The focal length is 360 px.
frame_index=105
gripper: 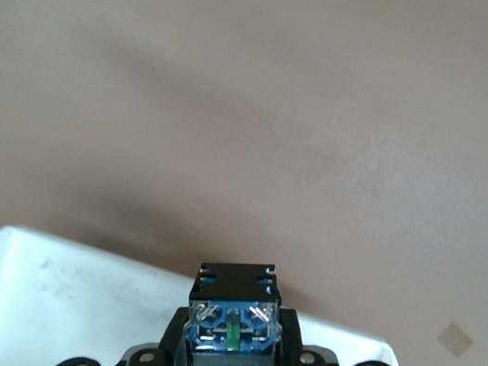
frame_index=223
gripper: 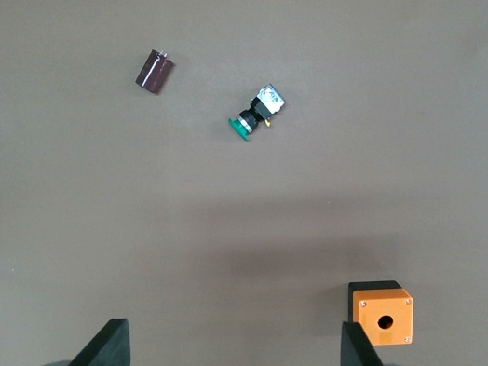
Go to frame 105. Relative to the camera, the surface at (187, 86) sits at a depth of 37.7 cm.
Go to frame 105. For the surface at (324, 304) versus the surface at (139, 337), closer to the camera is the surface at (139, 337).
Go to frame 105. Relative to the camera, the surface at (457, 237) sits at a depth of 34.6 cm.
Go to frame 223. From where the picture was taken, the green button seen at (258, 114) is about 50.2 cm away.
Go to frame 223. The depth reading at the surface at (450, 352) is 55.6 cm.
